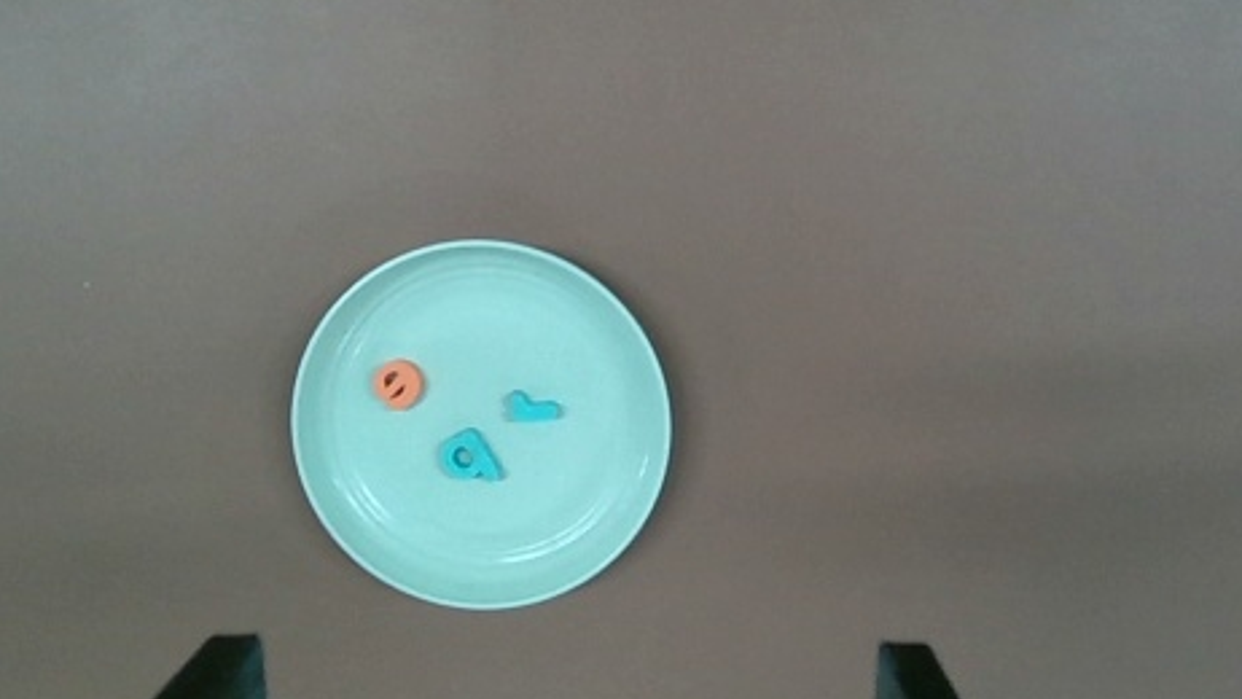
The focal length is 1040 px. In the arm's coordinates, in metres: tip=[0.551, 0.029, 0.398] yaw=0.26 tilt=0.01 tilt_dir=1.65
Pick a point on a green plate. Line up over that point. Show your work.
Green plate: pixel (361, 498)
Going straight down, the gripper lands at: (619, 325)
Gap right in the image: about -0.142 m
Gap up in the image: about -0.096 m
Image right, in the arm's axes = (cos(yaw), sin(yaw)) = (cos(0.26), sin(0.26)) = (0.966, 0.257)
Image up, in the arm's axes = (-sin(yaw), cos(yaw)) = (-0.257, 0.966)
Move = gap right * image right + gap up * image up = -0.142 * (0.966, 0.257) + (-0.096) * (-0.257, 0.966) = (-0.112, -0.129) m
New position = tip + move = (0.551, 0.029) + (-0.112, -0.129) = (0.439, -0.100) m
Distance to move = sqrt((-0.112)^2 + (-0.129)^2) = 0.171 m
Lined up to begin with (within 0.02 m)? 0.171 >= 0.02, so no
